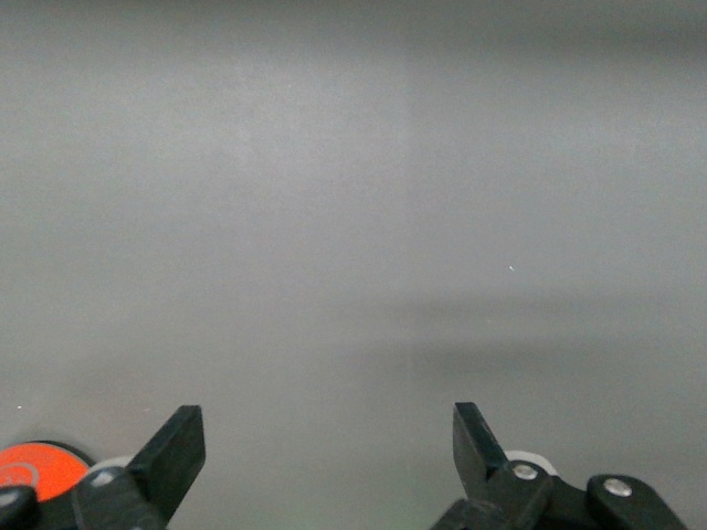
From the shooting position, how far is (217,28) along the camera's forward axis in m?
0.520

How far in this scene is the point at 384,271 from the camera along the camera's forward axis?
0.570 meters

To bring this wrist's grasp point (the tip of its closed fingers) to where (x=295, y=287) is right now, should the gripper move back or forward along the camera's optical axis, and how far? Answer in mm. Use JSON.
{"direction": "forward", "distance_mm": 410}

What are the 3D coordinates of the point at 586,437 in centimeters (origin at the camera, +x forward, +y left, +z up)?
(61.0, -32.9, -24.1)

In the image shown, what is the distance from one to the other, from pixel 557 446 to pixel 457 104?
496mm

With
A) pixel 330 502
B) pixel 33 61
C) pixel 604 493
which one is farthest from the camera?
pixel 330 502

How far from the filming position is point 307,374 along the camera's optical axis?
1.956 ft

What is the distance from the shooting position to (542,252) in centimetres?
56.4

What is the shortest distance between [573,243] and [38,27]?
2.386ft

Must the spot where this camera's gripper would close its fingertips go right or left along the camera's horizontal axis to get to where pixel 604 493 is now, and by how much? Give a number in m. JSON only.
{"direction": "right", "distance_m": 0.066}

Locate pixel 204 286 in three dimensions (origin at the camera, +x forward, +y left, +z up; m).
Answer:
(0.576, 0.205, -0.023)

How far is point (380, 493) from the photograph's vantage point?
627 mm

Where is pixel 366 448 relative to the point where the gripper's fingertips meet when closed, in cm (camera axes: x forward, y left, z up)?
(45.0, -2.4, -19.6)

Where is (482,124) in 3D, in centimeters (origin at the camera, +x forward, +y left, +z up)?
(53.7, -15.8, 18.3)

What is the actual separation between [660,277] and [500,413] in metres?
0.282

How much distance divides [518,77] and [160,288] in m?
0.537

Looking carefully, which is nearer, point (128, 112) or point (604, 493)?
point (604, 493)

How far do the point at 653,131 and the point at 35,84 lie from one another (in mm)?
780

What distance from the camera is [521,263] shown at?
567 mm

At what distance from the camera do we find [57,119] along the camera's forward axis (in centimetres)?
54.1

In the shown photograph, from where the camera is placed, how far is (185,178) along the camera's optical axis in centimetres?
55.1

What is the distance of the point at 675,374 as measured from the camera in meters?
0.592

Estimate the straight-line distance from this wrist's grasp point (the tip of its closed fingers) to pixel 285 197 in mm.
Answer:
428

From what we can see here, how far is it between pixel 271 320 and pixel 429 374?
0.230 meters

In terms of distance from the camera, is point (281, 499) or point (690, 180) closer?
point (690, 180)

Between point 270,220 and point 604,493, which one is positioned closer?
point 604,493

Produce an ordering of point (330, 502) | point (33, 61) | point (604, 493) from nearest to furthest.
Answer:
1. point (604, 493)
2. point (33, 61)
3. point (330, 502)
